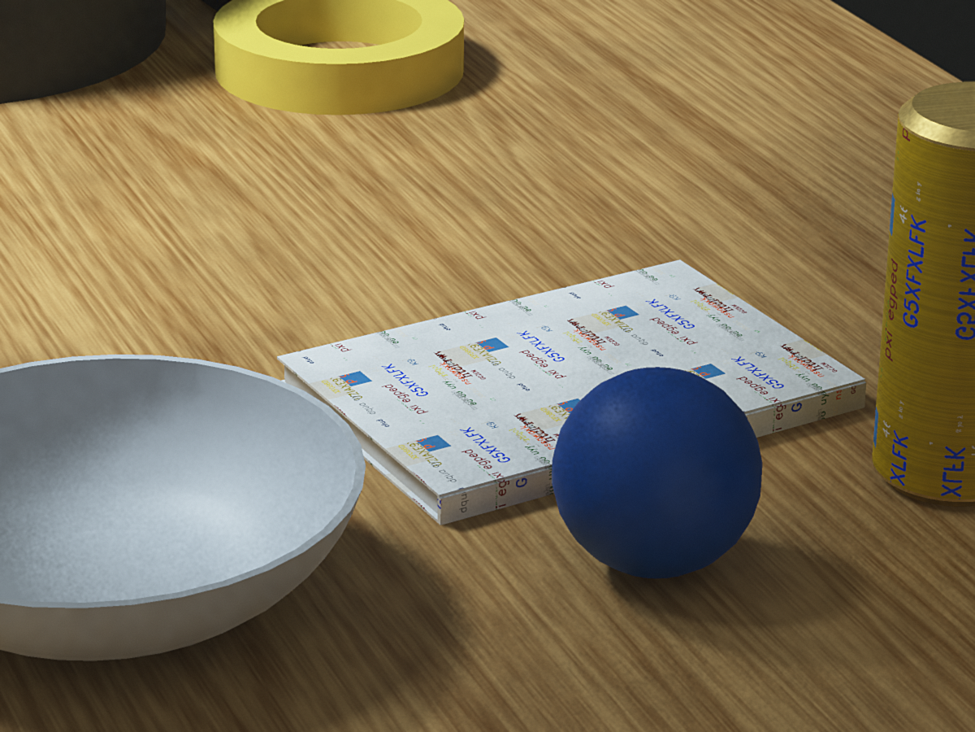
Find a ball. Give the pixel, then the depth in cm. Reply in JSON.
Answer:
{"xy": [656, 472], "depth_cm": 88.9}

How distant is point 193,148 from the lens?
125.2cm

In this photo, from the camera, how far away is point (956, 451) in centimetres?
96.0

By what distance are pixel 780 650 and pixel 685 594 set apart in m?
0.042

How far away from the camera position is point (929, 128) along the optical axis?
3.024 feet

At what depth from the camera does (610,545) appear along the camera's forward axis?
2.962ft

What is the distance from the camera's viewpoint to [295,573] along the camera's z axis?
0.860 m

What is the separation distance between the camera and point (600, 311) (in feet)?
3.553

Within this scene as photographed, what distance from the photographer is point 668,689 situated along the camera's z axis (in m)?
0.871

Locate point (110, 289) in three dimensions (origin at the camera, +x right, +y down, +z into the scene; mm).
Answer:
(-145, -29, 1122)

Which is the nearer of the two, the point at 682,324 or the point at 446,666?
the point at 446,666

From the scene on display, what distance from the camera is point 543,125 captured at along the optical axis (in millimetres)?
1280

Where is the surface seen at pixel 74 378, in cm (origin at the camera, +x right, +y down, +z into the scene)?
(-13.7, 0.4, 96.9)

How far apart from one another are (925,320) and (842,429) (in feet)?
0.289

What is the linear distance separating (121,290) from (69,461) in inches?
6.66

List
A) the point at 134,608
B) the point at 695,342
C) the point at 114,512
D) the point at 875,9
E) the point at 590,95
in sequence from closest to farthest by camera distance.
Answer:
the point at 134,608, the point at 114,512, the point at 695,342, the point at 590,95, the point at 875,9

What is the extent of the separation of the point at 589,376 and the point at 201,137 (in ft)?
0.977

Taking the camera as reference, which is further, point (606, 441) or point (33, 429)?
point (33, 429)
